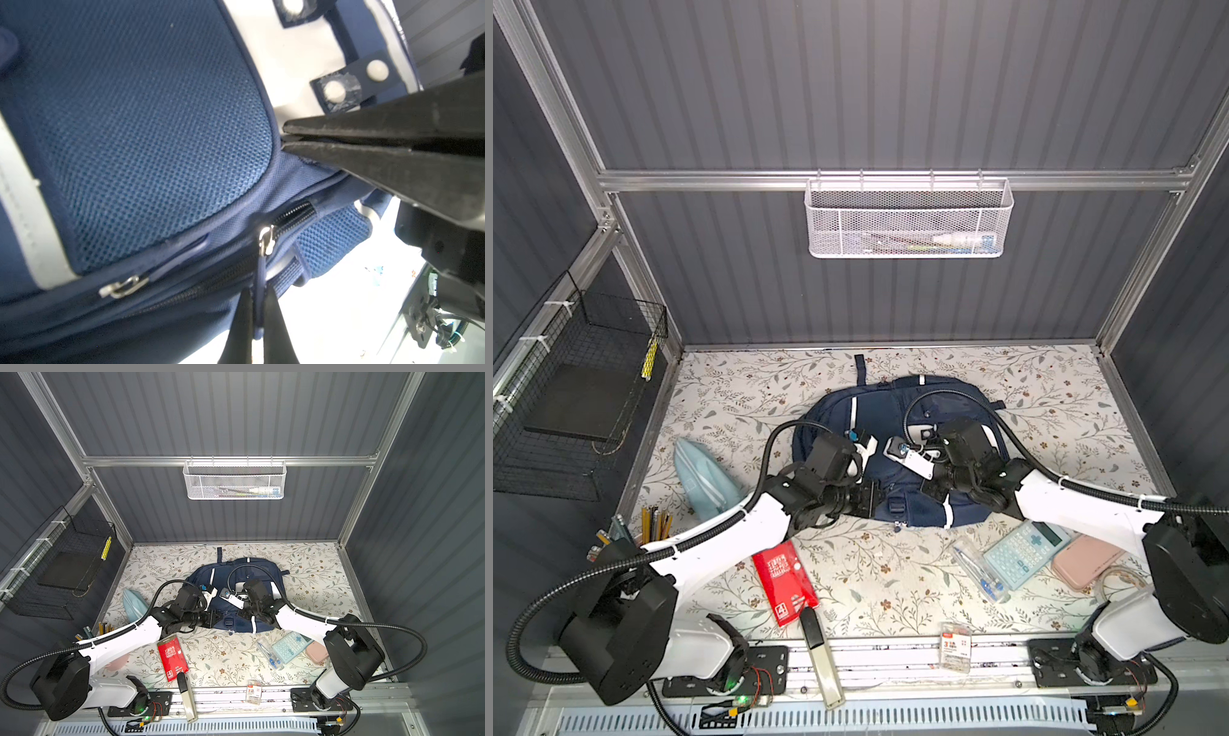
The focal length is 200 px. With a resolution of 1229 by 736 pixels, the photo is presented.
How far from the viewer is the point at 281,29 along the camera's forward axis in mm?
127

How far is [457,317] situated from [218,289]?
49.5 cm

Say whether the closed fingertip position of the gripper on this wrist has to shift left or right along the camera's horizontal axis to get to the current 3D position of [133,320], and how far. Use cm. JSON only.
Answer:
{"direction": "left", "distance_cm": 5.1}

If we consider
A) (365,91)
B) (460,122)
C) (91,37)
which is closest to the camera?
(460,122)

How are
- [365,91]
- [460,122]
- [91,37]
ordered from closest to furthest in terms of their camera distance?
[460,122] < [91,37] < [365,91]

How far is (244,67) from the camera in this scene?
10.6 cm

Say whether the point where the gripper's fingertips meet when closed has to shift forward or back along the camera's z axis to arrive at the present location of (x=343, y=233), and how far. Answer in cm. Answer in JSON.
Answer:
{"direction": "forward", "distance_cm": 3.7}

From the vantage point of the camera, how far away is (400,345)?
29.0cm

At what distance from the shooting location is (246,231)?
10.6 centimetres

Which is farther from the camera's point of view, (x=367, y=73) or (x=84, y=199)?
(x=367, y=73)

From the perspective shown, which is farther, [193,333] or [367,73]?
[367,73]

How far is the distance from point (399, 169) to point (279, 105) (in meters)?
0.07

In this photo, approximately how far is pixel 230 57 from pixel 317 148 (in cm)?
6.2

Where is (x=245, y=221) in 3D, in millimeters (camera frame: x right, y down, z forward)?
(2, 19, 104)

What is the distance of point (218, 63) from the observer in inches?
4.00

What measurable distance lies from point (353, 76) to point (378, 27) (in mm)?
60

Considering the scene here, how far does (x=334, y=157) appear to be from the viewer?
9.0 cm

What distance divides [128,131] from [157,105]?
1.6 cm

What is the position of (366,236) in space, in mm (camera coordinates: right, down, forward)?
(86, 35, 136)

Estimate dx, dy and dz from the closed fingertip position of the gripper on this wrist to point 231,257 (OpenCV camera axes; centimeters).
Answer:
(-1.1, -1.5, 1.0)

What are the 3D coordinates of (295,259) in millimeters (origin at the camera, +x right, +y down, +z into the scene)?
(33, 44, 123)

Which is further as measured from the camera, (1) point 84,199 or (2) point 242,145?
(2) point 242,145

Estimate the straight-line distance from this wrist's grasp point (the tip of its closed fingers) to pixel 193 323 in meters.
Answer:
0.03

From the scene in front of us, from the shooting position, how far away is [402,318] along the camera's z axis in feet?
0.99

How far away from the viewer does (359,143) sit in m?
0.09

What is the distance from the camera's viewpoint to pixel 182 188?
0.08m

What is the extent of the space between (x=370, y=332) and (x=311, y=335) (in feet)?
0.36
